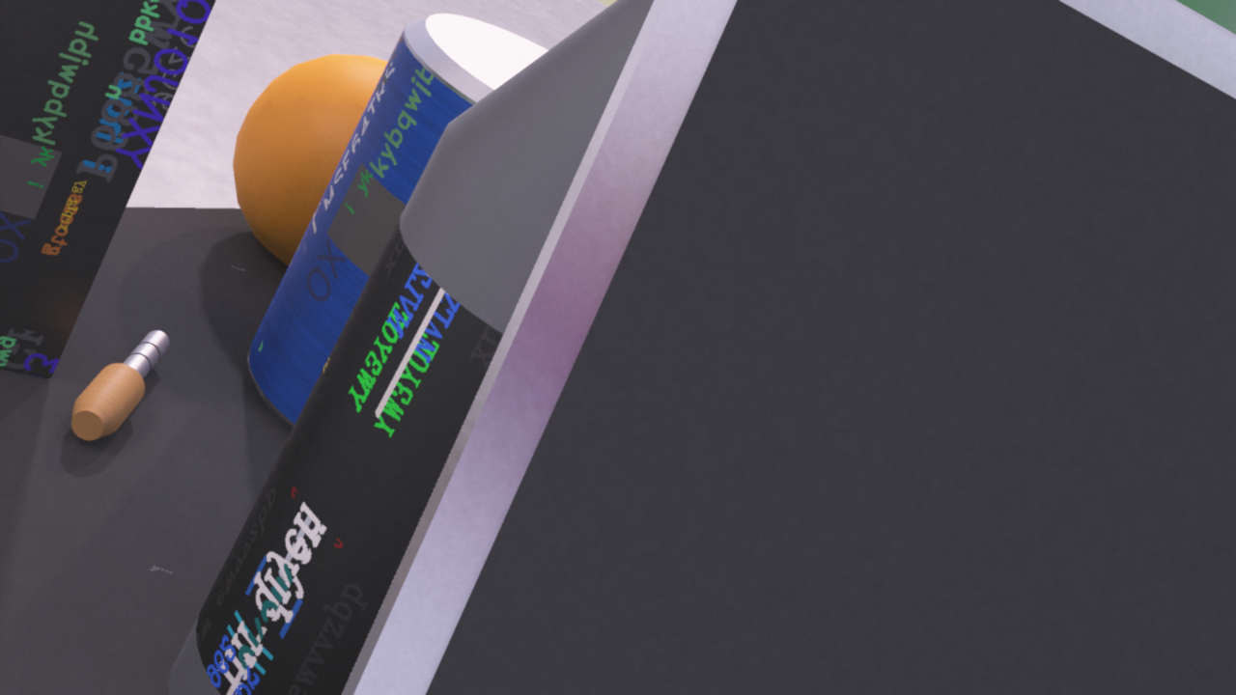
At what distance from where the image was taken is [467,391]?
284 mm

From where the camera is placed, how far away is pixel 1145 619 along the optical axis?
0.251 meters

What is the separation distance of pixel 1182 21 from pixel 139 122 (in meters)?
0.235

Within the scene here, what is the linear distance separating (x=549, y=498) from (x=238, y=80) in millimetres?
3139

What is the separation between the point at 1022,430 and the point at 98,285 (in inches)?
11.77

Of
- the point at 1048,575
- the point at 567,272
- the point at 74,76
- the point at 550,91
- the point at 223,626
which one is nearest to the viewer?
the point at 567,272

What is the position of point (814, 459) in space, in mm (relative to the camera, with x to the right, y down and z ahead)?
(28, 16, 236)

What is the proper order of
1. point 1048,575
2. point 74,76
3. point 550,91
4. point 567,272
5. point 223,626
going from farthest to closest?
point 74,76 > point 223,626 > point 550,91 > point 1048,575 > point 567,272

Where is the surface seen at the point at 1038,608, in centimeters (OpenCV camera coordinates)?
(6.2, 3.9, 24.6)

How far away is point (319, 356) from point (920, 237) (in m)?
0.230

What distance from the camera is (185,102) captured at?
300.1cm

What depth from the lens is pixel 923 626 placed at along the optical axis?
0.794 ft

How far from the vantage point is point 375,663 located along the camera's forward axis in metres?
0.224

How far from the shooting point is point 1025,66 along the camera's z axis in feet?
0.784

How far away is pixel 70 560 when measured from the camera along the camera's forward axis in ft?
1.162

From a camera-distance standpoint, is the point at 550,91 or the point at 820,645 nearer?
the point at 820,645

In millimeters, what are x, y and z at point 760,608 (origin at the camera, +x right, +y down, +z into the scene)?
(20, 37, 236)

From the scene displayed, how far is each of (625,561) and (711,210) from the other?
0.050m

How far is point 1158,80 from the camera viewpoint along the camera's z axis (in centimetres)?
24.4

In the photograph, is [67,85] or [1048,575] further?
[67,85]

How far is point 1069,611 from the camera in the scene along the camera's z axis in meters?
0.247

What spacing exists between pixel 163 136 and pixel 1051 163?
2.731 m
